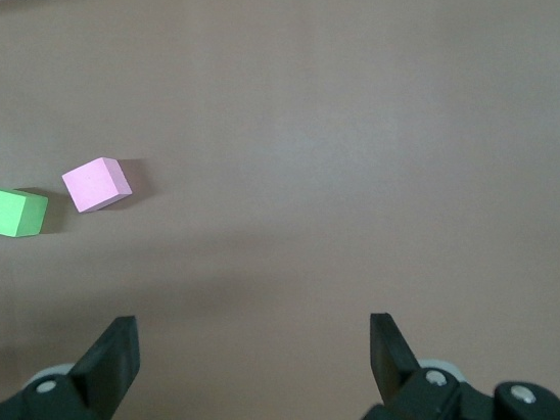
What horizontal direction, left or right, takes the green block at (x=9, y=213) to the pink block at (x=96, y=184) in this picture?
Right
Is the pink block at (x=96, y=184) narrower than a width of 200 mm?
Yes
